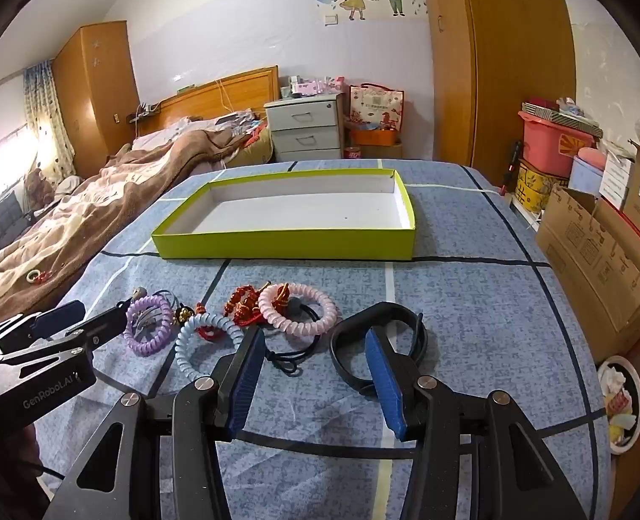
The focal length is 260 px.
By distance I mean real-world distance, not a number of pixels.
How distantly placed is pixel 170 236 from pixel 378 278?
0.212 meters

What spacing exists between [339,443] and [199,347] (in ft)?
0.396

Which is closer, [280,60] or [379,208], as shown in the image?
[379,208]

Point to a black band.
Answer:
(376, 313)

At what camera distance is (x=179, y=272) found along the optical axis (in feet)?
0.801

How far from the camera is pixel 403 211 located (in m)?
0.265

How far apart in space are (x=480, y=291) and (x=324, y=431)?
0.526 ft

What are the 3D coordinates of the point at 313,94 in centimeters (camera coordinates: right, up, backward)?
(-3.1, 101.8, -136.8)

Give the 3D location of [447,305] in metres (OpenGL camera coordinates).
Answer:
(0.096, -0.034, -0.178)

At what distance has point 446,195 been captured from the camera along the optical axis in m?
0.317

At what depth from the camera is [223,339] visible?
17.7 cm

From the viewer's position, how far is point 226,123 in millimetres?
1407

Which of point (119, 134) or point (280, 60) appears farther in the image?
point (119, 134)

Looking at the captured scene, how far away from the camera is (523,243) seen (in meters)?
0.224

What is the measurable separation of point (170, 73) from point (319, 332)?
250.0cm

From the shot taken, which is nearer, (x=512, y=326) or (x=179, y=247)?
(x=512, y=326)

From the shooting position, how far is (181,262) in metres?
0.259

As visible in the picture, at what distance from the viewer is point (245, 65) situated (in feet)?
4.805
